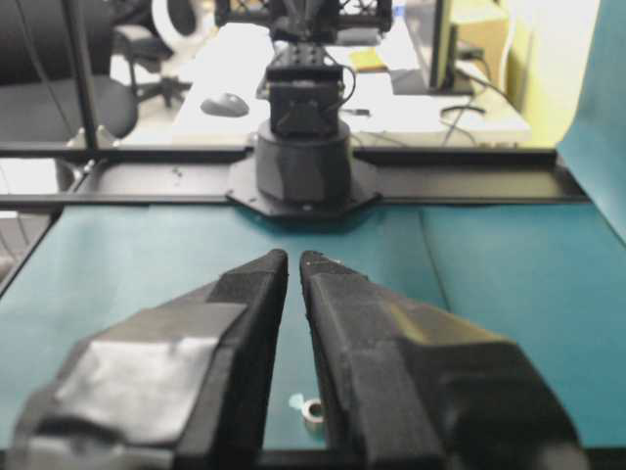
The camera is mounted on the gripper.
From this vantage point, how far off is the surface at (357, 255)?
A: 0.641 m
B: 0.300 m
A
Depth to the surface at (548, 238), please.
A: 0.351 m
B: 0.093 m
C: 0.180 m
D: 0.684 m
D
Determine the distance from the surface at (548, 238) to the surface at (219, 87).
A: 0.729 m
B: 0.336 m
A
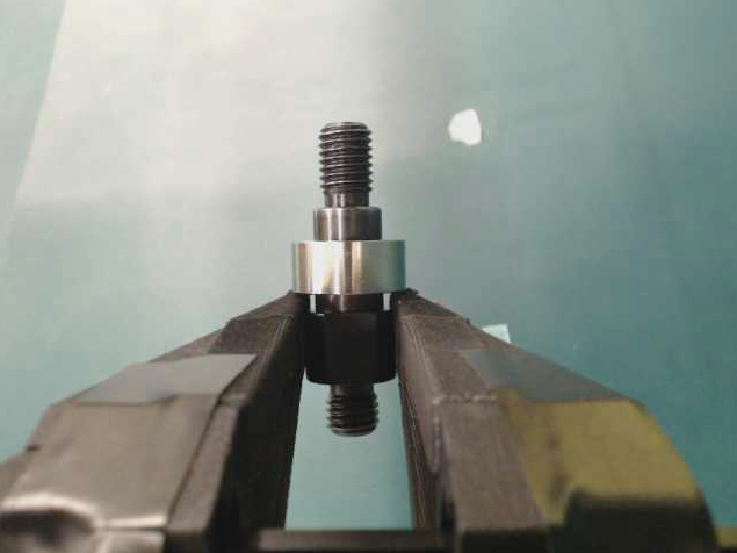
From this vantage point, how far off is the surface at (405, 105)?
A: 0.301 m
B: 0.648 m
A
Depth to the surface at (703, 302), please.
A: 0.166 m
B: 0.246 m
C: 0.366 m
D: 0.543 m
B
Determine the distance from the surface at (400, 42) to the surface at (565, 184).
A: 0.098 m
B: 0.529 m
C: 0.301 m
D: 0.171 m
A
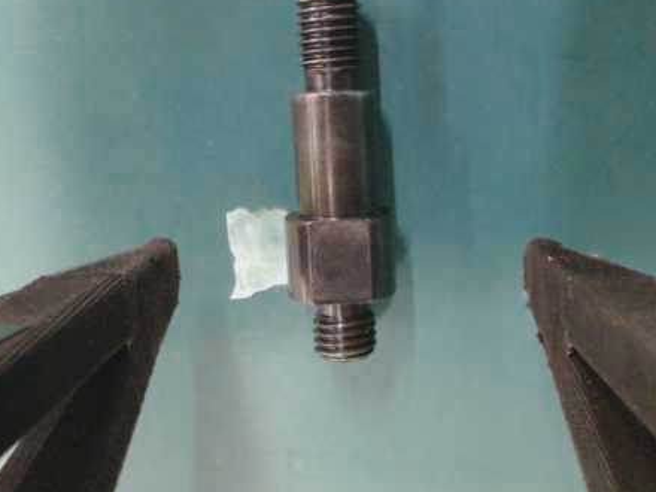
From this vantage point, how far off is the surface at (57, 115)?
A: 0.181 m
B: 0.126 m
A
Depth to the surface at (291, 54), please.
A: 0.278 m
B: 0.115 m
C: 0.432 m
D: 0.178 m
D
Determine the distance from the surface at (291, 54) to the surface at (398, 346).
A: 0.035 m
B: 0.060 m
B
